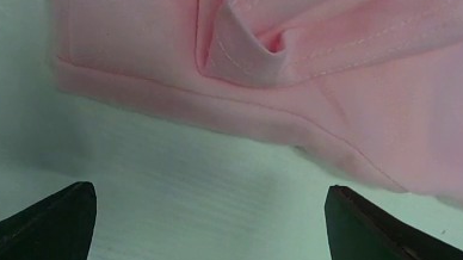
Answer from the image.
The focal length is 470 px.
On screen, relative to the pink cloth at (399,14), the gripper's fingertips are lower.
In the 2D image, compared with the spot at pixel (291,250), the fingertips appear higher.
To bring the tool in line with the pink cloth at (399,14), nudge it right.
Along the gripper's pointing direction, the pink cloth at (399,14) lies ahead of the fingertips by 5.9 centimeters.
